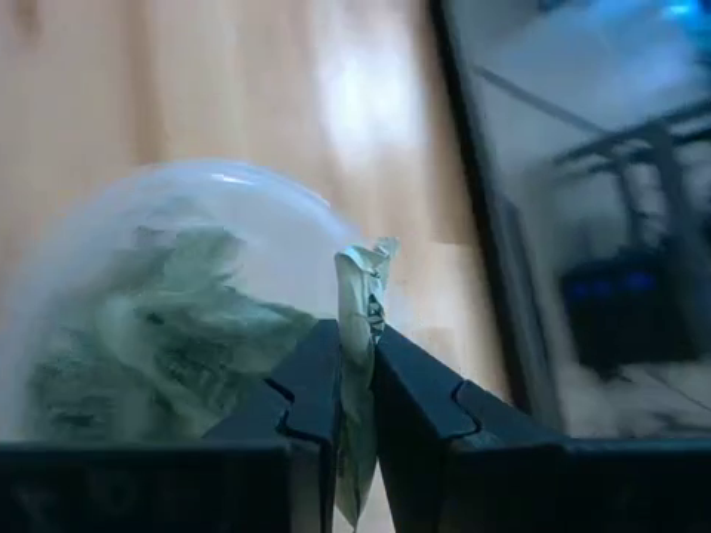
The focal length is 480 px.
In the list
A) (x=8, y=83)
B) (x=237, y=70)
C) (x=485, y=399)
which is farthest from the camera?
(x=237, y=70)

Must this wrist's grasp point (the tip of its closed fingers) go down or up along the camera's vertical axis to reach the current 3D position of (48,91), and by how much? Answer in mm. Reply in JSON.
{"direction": "up", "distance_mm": 81}

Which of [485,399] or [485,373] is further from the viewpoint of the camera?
[485,373]

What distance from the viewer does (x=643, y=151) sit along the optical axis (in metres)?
2.707

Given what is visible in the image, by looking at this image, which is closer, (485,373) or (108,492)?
(108,492)

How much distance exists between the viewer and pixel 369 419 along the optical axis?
9.3 cm

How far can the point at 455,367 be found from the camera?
301 millimetres

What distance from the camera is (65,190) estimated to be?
0.528 feet

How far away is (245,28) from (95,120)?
101 mm

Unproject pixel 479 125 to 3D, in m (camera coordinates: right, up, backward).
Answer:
(0.089, 0.103, -0.359)

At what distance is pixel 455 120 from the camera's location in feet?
1.198

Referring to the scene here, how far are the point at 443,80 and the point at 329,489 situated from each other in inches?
13.87

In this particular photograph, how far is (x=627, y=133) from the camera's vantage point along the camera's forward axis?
2.761 m

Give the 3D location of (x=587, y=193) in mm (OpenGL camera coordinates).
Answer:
(1269, 403, -2752)

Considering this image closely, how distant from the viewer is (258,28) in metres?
0.245

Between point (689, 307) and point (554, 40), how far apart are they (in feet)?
6.034

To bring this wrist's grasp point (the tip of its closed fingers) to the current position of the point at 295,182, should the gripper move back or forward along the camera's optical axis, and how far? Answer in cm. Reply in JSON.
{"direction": "forward", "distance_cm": 12.9}

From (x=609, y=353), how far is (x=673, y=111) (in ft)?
4.497

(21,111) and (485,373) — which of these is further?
(485,373)

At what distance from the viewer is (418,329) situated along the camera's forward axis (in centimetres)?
28.5

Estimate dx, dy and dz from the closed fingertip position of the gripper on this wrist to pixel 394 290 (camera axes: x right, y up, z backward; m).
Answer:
(0.020, 0.004, -0.166)

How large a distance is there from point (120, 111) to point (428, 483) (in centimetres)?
17.9

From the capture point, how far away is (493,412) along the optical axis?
6.7cm

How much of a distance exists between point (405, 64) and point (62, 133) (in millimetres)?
240

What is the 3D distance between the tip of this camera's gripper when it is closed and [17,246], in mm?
119

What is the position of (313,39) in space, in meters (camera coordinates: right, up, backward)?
(-0.024, 0.130, -0.274)

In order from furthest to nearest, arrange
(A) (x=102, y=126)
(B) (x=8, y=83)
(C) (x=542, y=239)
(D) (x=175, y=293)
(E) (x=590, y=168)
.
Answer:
1. (E) (x=590, y=168)
2. (C) (x=542, y=239)
3. (A) (x=102, y=126)
4. (B) (x=8, y=83)
5. (D) (x=175, y=293)
